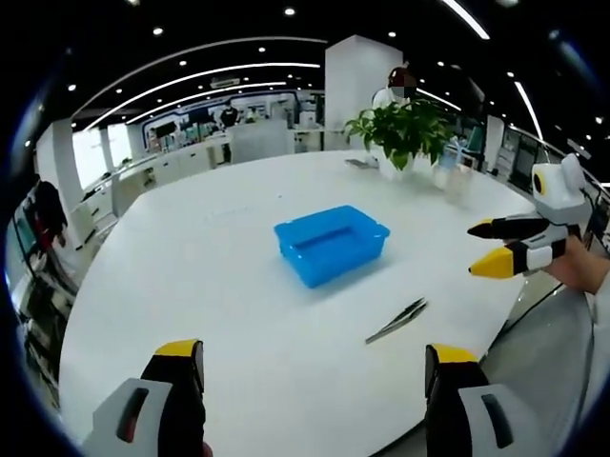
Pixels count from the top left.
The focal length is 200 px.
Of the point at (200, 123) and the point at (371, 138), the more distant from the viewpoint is the point at (200, 123).
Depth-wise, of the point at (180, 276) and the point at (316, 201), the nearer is the point at (180, 276).
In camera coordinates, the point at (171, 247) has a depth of 38.6 cm.
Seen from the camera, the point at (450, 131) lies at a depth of 54.1 cm.
